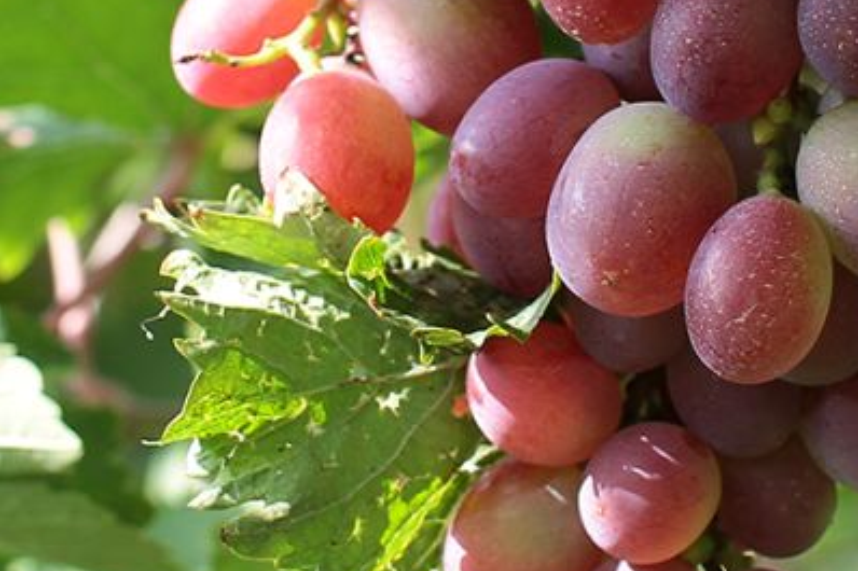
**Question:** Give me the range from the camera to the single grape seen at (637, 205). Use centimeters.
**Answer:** 38

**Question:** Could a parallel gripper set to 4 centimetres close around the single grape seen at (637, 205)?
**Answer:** Yes.

